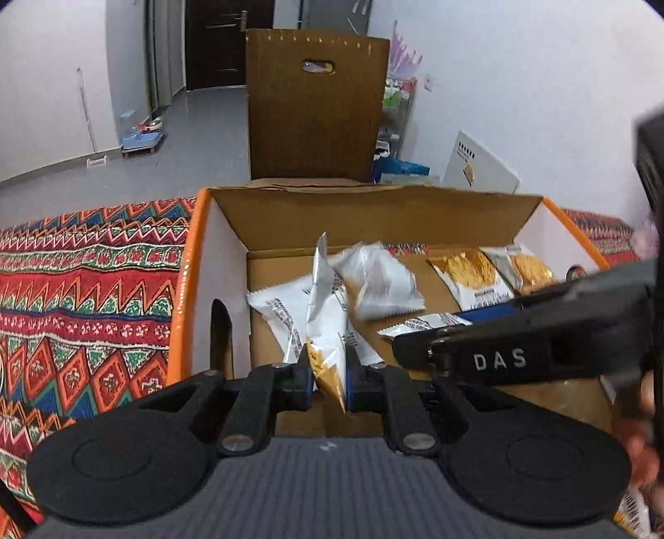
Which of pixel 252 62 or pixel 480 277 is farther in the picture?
pixel 252 62

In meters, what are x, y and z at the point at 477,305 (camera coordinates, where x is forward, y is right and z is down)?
(0.236, 0.122, 0.024)

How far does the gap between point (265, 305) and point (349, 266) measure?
6.7 centimetres

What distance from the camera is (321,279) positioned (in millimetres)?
137

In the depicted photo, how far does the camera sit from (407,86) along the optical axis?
148.8cm

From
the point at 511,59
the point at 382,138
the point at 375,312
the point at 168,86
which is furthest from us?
the point at 168,86

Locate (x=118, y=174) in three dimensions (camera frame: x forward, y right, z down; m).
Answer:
(1.757, -1.515, -0.730)

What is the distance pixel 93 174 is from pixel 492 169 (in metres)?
2.536

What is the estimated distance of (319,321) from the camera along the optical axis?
0.132 m

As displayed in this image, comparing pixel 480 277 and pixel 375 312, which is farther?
pixel 480 277

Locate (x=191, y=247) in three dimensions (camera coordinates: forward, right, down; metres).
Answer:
(0.158, -0.076, -0.016)

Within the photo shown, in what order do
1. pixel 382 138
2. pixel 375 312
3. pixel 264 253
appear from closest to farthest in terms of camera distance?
1. pixel 375 312
2. pixel 264 253
3. pixel 382 138

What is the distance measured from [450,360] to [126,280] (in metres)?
0.248

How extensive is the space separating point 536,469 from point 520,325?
0.068 m

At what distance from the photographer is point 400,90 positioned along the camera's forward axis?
4.884 ft

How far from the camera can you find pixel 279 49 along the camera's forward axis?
0.664m

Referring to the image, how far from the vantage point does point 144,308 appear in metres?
0.208

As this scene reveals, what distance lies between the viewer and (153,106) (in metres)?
2.572

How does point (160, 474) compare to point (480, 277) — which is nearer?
point (160, 474)

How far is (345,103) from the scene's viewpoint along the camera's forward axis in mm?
778

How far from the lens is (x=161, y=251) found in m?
0.251

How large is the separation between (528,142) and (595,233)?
593 mm

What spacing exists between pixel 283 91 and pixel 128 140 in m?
1.959
